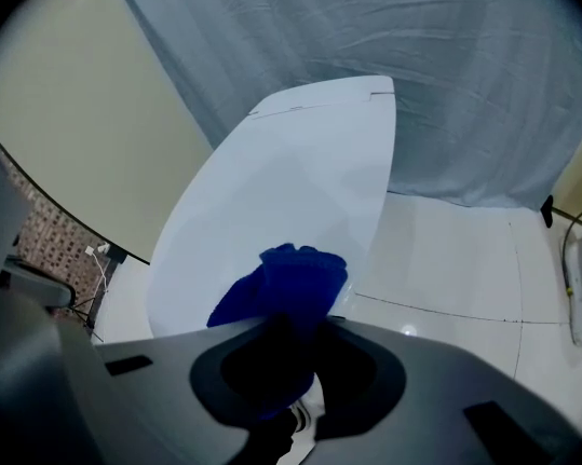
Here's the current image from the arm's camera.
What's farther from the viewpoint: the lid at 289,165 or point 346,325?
the lid at 289,165

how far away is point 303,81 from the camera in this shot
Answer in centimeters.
46.6cm

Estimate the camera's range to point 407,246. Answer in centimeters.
54.3cm

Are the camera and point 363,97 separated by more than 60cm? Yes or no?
no

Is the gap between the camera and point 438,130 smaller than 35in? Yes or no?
yes

